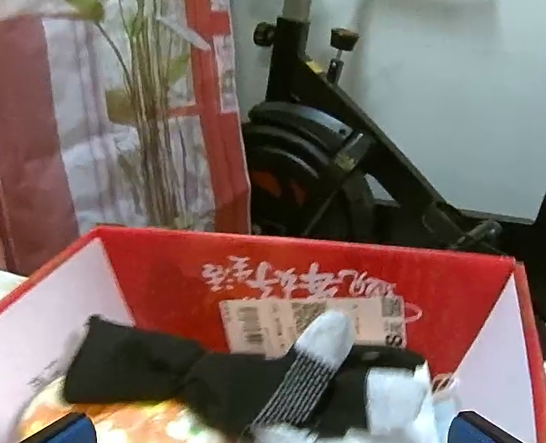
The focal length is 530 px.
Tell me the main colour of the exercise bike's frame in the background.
Black
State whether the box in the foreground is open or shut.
The box is open at the top.
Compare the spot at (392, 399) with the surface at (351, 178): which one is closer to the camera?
The spot at (392, 399).
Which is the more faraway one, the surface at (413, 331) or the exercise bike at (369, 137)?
The exercise bike at (369, 137).
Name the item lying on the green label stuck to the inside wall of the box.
The label isn't green; it's beige.
